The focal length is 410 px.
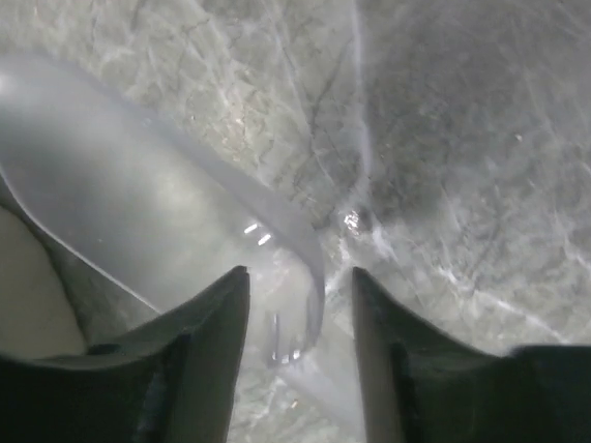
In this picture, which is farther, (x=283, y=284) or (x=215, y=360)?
(x=283, y=284)

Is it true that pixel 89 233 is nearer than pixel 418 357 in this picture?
No

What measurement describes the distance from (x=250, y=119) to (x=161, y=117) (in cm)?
3.5

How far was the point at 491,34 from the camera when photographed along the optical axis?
125 millimetres

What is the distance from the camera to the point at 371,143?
0.485 ft

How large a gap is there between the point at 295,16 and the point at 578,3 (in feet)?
0.28

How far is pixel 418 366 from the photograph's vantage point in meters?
0.06

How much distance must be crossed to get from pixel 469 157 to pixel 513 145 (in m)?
0.01

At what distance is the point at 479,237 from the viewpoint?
158 mm

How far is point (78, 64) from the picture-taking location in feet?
0.50

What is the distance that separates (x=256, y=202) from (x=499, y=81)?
0.10m

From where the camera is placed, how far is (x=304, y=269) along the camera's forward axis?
0.18 meters

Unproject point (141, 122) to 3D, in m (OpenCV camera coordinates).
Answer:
(-0.060, -0.038, 0.160)

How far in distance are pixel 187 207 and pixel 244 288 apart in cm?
5.3

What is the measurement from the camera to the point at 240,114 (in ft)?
0.50

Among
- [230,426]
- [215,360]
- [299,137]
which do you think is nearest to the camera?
[215,360]

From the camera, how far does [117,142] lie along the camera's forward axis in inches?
6.54

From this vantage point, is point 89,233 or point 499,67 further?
point 89,233

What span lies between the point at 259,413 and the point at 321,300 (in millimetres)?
92

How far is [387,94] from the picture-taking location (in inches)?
5.47

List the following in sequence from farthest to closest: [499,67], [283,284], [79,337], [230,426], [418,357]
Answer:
[230,426], [79,337], [283,284], [499,67], [418,357]

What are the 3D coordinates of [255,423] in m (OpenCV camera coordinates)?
(-0.023, 0.118, 0.237)

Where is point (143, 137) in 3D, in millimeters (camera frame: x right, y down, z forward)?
(-60, -33, 163)
